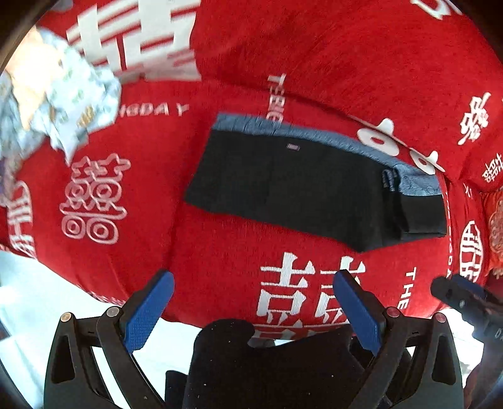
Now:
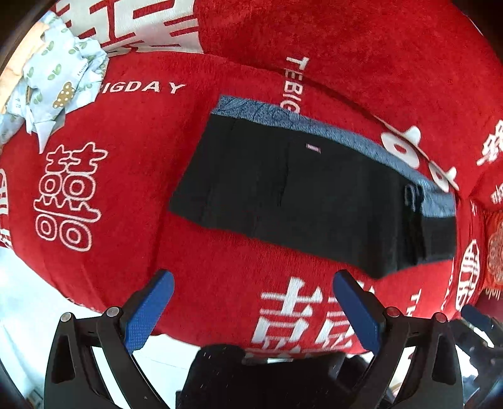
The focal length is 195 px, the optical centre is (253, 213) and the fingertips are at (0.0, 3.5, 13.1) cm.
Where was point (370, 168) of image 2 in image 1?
[347, 159]
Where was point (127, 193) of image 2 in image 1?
[148, 193]
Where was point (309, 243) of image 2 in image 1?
[296, 220]
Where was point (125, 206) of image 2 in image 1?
[147, 203]
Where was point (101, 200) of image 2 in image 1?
[126, 200]
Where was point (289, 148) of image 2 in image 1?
[274, 149]
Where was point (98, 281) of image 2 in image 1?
[123, 269]
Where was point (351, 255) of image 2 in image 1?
[336, 232]
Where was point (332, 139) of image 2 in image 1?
[308, 139]
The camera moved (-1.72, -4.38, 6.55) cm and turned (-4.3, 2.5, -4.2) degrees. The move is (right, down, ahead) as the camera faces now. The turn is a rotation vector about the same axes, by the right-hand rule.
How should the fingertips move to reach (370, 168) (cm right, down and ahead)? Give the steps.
In image 1: (347, 159)
Lens distortion: too large to triangulate
Depth ~ 26.1 cm
Right of the camera ~ 18.5 cm
Down from the camera ~ -7.1 cm
From the fingertips = (right, down, depth) - fingertips = (18.5, -7.1, 26.1) - (0.0, 3.5, 13.1) = (18.5, -10.6, 13.0) cm
Between the fingers? no
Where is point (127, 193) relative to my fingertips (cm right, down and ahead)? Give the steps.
In image 1: (148, 193)
Lens distortion: significant, but it mostly cancels in the depth
Corrected for the turn = (148, 193) rotated by (4.3, -2.5, 4.2) degrees = (138, 169)
Shift in y = 169 - 193 = -24 px
Pixels from centre = 169 - 213 = -44 px
Depth = (focal length * move down - pixels from centre * move ahead) / shift = (195 * (-4.38) - (-44) * 6.55) / (-24) = (-854.1 - (-288.2)) / (-24) = -565.9 / (-24) = 23.6 cm
Right of the camera ~ -18.1 cm
Down from the camera ~ -2.9 cm
From the fingertips = (right, down, depth) - fingertips = (-18.1, -2.9, 23.6) - (0.0, 3.5, 13.1) = (-18.1, -6.4, 10.5) cm
Between the fingers? no
